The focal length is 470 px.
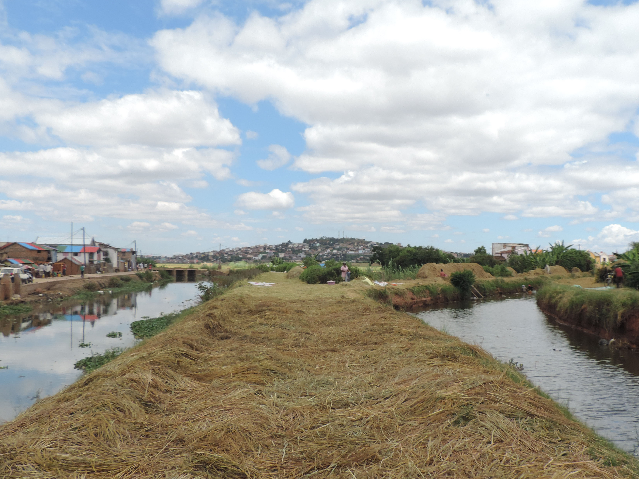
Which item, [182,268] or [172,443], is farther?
[182,268]

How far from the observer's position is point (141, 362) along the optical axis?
21.0 ft

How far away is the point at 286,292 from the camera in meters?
19.4

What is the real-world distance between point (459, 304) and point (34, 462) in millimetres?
28504

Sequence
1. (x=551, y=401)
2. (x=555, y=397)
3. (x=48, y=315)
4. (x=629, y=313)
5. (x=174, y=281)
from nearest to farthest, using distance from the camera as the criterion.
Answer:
(x=551, y=401)
(x=555, y=397)
(x=629, y=313)
(x=48, y=315)
(x=174, y=281)

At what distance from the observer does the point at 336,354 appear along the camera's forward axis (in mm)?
7622

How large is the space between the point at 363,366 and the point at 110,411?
3405mm

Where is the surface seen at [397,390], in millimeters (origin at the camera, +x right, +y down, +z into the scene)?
(884, 1714, 5201)

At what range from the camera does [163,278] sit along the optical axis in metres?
66.7

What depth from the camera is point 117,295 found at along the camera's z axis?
38.8m

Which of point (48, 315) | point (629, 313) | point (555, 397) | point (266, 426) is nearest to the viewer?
point (266, 426)

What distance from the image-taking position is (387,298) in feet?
75.2

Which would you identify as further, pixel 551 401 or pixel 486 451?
pixel 551 401

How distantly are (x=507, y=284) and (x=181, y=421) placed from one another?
37.2 m

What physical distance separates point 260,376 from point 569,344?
1358cm

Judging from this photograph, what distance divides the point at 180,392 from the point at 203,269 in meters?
76.2

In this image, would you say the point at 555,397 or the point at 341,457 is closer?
the point at 341,457

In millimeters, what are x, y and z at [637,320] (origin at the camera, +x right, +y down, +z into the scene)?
(10454, 2684, 14993)

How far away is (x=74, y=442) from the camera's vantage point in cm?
396

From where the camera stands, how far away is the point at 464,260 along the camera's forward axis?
46740 mm

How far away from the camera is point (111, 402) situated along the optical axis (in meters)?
4.81

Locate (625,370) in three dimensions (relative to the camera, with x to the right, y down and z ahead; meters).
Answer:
(7.99, 3.44, 11.86)

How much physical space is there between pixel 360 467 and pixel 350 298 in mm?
12872
